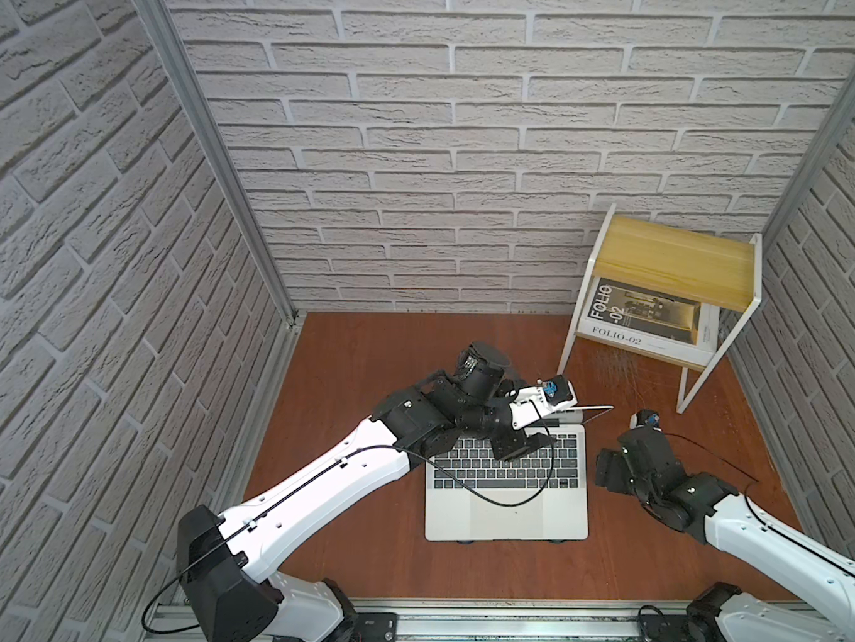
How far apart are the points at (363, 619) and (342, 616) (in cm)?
15.1
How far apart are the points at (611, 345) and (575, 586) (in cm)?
47.1
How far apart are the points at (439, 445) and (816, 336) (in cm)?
84.9
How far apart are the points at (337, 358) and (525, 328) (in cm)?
49.0
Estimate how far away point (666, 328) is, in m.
0.934
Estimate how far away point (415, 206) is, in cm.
101.6
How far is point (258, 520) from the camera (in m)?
0.422
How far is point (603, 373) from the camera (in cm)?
111.2
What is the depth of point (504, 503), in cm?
48.6
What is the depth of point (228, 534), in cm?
41.2
